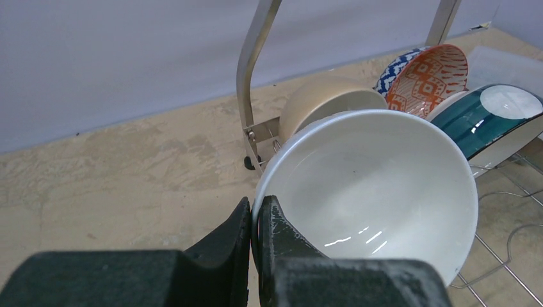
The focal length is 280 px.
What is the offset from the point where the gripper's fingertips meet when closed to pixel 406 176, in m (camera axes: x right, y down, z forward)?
(0.083, -0.013, 0.010)

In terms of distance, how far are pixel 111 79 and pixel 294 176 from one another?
38.4 cm

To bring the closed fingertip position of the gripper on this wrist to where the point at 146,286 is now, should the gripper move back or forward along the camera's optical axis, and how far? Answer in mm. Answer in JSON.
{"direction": "back", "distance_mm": 115}

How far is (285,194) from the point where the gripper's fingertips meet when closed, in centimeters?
1.4

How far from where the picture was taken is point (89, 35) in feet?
1.175

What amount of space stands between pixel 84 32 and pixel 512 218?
0.570 m

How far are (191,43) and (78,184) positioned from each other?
0.254m

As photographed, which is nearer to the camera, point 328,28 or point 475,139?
point 475,139

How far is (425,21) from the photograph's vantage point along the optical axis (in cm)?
55.4

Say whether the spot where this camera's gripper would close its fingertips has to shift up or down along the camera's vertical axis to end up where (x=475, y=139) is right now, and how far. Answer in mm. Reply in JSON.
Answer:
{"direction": "up", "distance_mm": 38}

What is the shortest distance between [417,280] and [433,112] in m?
0.270

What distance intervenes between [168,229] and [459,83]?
379 millimetres

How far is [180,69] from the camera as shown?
436mm

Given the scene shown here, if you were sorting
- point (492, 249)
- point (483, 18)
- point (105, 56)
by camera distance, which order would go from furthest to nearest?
1. point (483, 18)
2. point (105, 56)
3. point (492, 249)

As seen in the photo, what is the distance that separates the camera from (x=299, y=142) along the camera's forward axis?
0.130m

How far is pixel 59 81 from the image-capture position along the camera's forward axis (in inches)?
15.03

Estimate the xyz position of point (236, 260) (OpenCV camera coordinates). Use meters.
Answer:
(-0.012, 0.031, 0.082)

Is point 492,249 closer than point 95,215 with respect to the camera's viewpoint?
Yes

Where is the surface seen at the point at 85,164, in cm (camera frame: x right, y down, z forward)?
(-26.4, 1.2, 37.8)

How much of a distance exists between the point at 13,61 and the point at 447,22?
1.770ft

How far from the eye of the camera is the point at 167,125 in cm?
42.4

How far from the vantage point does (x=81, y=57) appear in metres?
0.372

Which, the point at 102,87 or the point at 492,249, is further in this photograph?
the point at 102,87

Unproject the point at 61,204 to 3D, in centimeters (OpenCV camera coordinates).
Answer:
(-26.6, 6.1, 33.7)

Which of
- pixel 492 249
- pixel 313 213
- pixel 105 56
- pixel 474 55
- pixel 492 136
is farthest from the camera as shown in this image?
pixel 474 55

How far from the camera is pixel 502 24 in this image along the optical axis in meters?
0.613

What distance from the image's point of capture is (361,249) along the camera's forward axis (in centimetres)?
16.7
